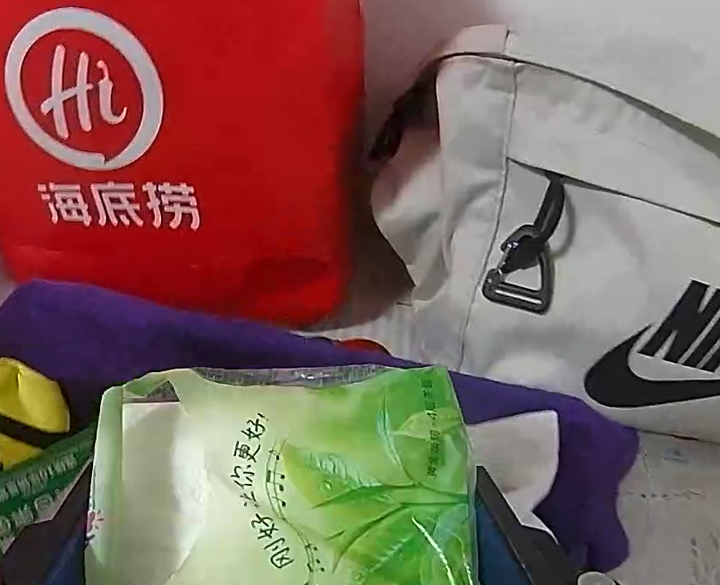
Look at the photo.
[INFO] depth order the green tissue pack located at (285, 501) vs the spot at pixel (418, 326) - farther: spot at pixel (418, 326)
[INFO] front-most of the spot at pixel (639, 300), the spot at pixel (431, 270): spot at pixel (639, 300)
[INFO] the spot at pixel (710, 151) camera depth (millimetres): 214
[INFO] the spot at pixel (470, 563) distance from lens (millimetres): 92
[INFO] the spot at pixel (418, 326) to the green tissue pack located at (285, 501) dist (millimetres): 226
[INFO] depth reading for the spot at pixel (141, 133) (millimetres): 230
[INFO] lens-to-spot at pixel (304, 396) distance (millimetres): 104
